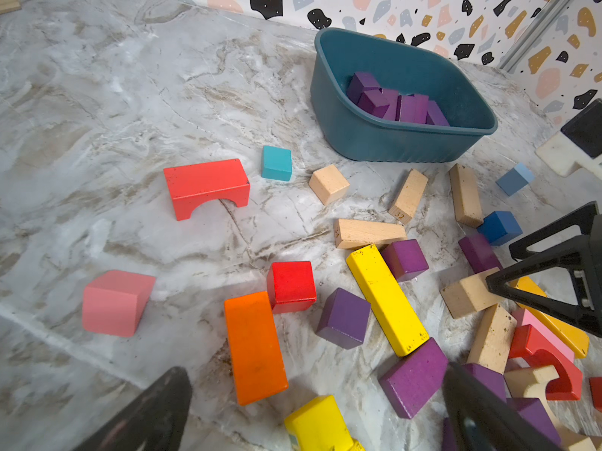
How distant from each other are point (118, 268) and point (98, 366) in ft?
0.188

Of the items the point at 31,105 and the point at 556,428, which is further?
the point at 31,105

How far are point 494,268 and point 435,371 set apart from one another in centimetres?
12.5

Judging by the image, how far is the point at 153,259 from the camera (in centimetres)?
19.1

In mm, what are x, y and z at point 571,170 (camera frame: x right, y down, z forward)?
(203, -39, 177)

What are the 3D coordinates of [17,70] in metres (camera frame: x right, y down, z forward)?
(-0.246, -0.127, 0.243)

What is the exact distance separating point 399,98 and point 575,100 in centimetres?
52.8

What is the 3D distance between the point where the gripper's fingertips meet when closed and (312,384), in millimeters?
98

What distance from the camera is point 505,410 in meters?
0.065

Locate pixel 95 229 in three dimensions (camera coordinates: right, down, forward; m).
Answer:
(-0.146, 0.003, 0.192)

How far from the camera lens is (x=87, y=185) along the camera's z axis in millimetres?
207

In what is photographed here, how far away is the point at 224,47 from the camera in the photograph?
347mm

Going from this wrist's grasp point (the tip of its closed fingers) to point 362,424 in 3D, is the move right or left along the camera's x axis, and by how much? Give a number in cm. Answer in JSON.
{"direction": "right", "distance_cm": 3.7}

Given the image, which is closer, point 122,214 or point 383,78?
point 122,214

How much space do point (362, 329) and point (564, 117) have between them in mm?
753

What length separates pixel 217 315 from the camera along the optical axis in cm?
18.3

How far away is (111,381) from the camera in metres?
0.152

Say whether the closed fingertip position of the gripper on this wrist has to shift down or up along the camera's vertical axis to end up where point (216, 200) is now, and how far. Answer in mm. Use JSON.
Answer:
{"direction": "up", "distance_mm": 73}

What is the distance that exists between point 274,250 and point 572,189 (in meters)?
0.563

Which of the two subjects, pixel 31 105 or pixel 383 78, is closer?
pixel 31 105

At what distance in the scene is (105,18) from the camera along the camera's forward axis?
0.309 metres

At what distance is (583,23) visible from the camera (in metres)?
0.518

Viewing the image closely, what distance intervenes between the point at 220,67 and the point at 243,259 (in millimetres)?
243

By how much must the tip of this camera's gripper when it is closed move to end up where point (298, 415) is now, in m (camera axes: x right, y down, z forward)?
(-0.008, 0.054, 0.056)

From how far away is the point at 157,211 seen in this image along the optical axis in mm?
210

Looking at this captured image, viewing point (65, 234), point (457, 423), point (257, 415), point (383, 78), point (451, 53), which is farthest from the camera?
point (451, 53)

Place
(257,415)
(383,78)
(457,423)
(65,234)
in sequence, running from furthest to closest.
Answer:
1. (383,78)
2. (65,234)
3. (257,415)
4. (457,423)
